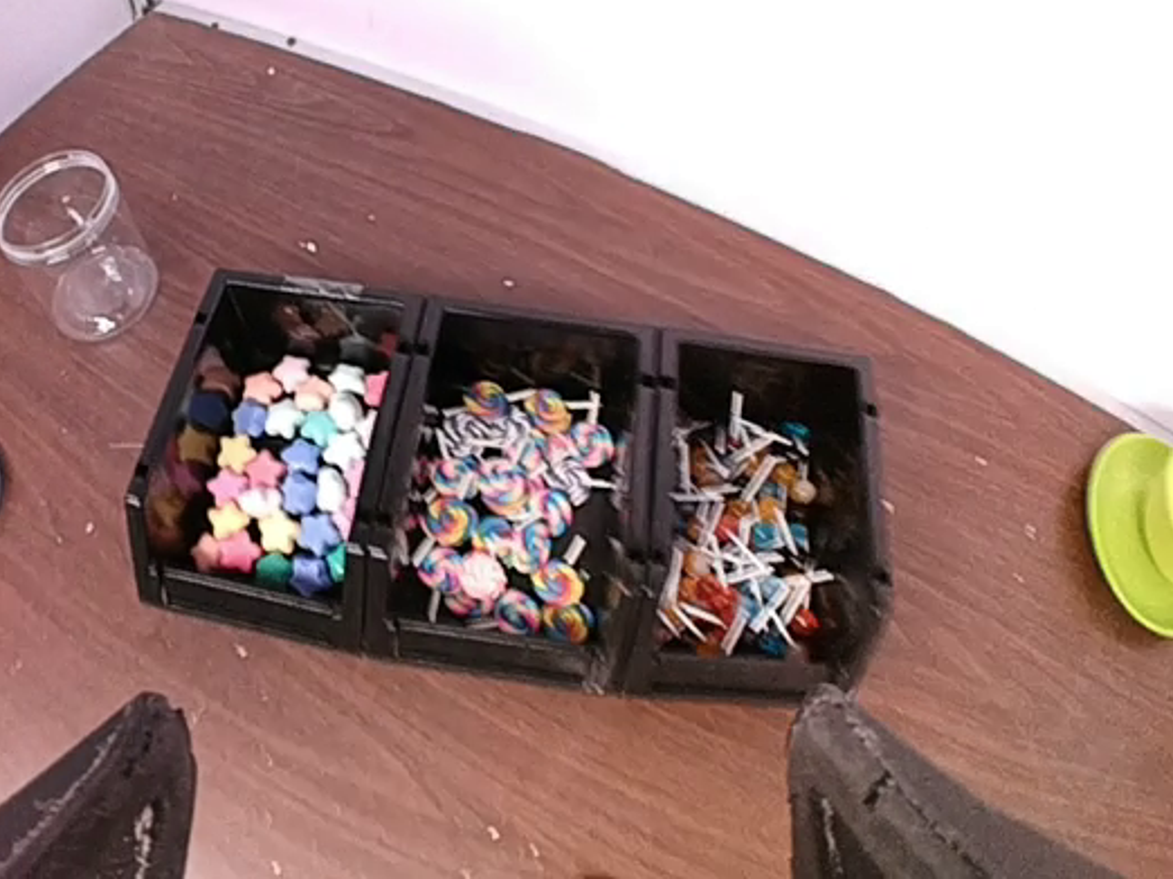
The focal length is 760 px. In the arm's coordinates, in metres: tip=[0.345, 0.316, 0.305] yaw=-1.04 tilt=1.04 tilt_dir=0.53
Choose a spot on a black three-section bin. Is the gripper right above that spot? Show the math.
Black three-section bin: pixel (655, 378)
Going straight down, the gripper lands at: (484, 793)
Error right in the image ≈ 0.086 m
Error up in the image ≈ 0.188 m
Image right, in the arm's axes = (cos(yaw), sin(yaw)) = (cos(-1.04), sin(-1.04)) = (0.506, -0.862)
Image up, in the arm's axes = (-sin(yaw), cos(yaw)) = (0.862, 0.506)
Move = error right * image right + error up * image up = 0.086 * (0.506, -0.862) + 0.188 * (0.862, 0.506) = (0.206, 0.021) m
New position = tip + move = (0.345, 0.316) + (0.206, 0.021) = (0.551, 0.337) m
Length of the move = sqrt(0.206^2 + 0.021^2) = 0.207 m
Lined up (within 0.02 m)? 0.207 >= 0.02, so no
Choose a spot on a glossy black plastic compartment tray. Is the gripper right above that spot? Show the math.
Glossy black plastic compartment tray: pixel (234, 322)
Going straight down, the gripper lands at: (484, 793)
Error right in the image ≈ -0.138 m
Error up in the image ≈ 0.241 m
Image right, in the arm's axes = (cos(yaw), sin(yaw)) = (cos(-1.04), sin(-1.04)) = (0.506, -0.862)
Image up, in the arm's axes = (-sin(yaw), cos(yaw)) = (0.862, 0.506)
Move = error right * image right + error up * image up = -0.138 * (0.506, -0.862) + 0.241 * (0.862, 0.506) = (0.138, 0.241) m
New position = tip + move = (0.345, 0.316) + (0.138, 0.241) = (0.483, 0.557) m
Length of the move = sqrt(0.138^2 + 0.241^2) = 0.278 m
Lined up (within 0.02 m)? 0.278 >= 0.02, so no
